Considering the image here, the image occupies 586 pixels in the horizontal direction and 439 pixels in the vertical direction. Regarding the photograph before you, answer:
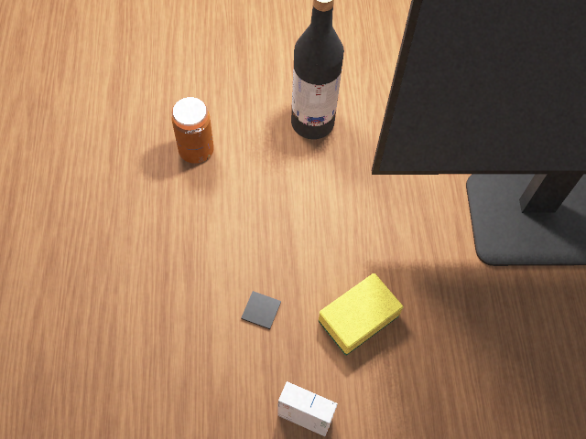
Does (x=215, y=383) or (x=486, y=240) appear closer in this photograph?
(x=215, y=383)

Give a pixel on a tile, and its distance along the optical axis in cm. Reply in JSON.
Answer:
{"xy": [261, 310], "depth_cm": 109.2}

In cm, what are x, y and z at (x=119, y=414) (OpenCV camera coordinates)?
(-24.5, 27.6, 102.0)

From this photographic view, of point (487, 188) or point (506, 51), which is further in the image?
point (487, 188)

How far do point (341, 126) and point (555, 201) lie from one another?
1.226ft

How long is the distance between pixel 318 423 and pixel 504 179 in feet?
1.719

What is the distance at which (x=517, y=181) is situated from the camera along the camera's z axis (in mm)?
1203

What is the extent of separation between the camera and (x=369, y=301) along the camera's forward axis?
3.497 feet

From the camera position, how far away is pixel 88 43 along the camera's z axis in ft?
4.353

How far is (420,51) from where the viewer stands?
2.637ft

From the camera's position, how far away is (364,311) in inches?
41.67

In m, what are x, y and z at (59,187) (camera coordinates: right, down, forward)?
(-0.383, -0.053, 1.186)

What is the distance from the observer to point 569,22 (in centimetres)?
76.7

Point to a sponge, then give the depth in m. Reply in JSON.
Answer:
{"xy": [360, 314], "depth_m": 1.056}

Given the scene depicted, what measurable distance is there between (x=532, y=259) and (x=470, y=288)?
11.2 cm

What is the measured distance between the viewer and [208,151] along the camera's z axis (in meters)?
1.195

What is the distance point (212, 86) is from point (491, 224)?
0.539 meters

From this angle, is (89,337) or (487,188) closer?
(89,337)

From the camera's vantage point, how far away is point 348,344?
3.395 feet
